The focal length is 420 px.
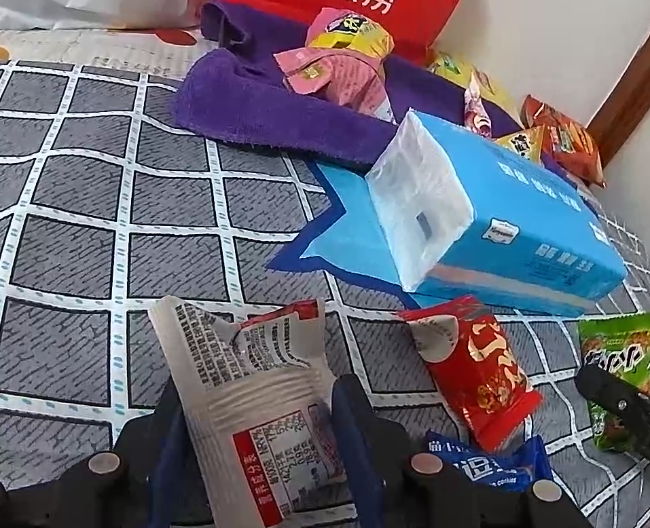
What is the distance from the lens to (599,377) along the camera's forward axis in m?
0.19

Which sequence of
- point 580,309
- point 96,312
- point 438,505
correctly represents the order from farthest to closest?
point 580,309 → point 96,312 → point 438,505

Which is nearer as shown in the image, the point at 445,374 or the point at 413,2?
the point at 445,374

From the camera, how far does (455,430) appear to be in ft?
0.48

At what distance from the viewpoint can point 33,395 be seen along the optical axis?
3.59 inches

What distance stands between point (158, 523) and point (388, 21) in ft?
1.41

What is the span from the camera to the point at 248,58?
12.03 inches

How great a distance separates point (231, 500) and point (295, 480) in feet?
0.06

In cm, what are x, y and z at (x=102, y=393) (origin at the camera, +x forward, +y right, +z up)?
(10.3, -6.3, -3.7)

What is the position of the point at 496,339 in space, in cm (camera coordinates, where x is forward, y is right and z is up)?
(15.9, 7.1, -3.0)

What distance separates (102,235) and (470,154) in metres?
0.17

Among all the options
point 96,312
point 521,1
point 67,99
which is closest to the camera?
point 96,312

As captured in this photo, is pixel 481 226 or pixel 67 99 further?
pixel 67 99

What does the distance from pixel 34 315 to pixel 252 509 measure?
0.290 feet

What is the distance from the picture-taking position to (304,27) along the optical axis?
35.1 cm

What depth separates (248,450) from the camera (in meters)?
0.10

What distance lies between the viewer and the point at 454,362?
15.6 centimetres

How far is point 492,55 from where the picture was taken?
0.53 metres

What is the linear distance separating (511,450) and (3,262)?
0.680 ft

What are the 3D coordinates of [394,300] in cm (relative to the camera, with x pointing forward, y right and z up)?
(18.3, 3.1, -1.6)

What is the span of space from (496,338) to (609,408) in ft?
0.33

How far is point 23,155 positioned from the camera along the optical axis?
14.8 centimetres

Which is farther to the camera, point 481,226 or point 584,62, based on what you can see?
point 584,62
